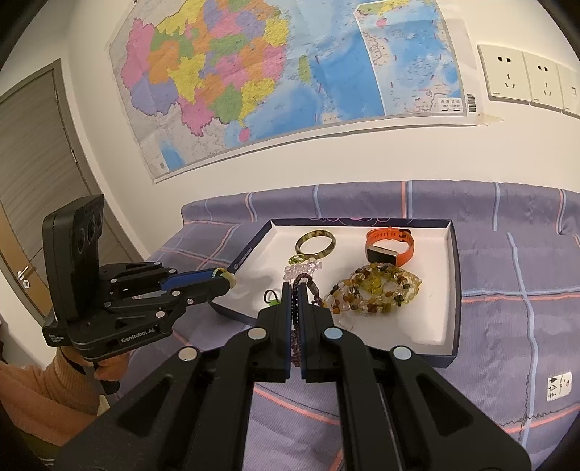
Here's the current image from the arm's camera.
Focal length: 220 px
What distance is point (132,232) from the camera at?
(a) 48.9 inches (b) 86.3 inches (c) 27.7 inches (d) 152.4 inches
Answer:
(a) 48.9 inches
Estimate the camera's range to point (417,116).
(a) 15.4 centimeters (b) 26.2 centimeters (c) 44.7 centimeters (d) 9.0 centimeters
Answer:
(b) 26.2 centimeters
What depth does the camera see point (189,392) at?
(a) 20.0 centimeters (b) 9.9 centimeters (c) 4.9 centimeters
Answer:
(c) 4.9 centimeters
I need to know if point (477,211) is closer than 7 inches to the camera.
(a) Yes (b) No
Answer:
(b) No
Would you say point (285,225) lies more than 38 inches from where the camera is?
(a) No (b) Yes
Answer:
(a) No
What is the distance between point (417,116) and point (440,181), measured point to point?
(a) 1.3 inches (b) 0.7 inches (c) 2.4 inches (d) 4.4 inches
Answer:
(d) 4.4 inches
